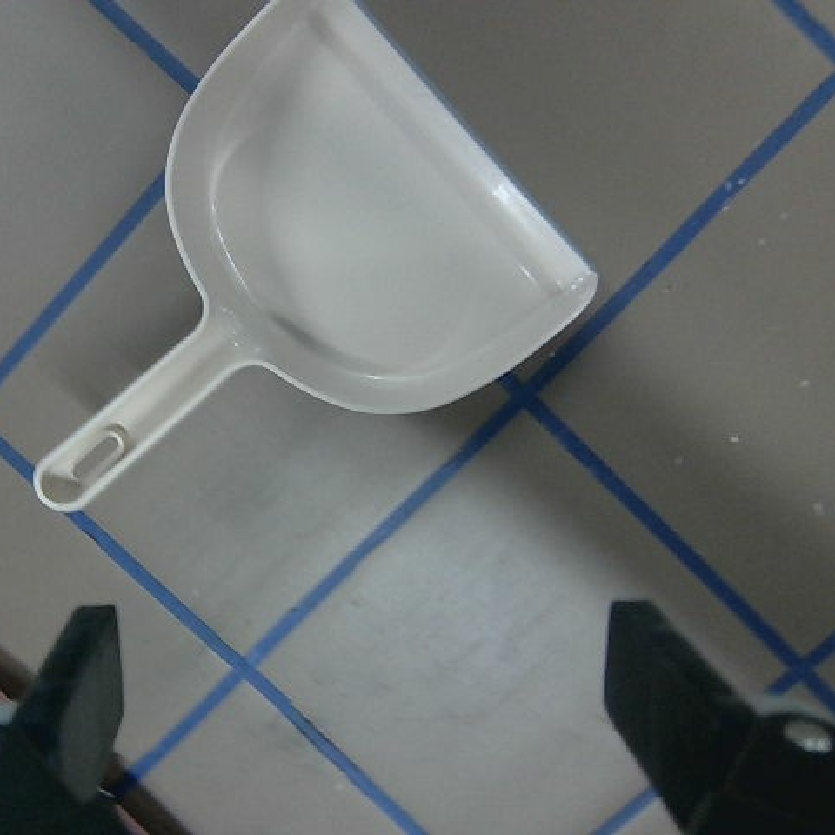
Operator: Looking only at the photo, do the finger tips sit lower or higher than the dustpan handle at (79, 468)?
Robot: lower
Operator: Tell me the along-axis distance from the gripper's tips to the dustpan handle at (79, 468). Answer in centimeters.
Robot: about 24.5 cm
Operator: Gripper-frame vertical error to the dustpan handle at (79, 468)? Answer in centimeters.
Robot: down 4.0 cm
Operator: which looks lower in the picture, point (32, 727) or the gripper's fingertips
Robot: point (32, 727)
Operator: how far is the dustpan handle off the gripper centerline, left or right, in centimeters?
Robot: left 13.1 cm
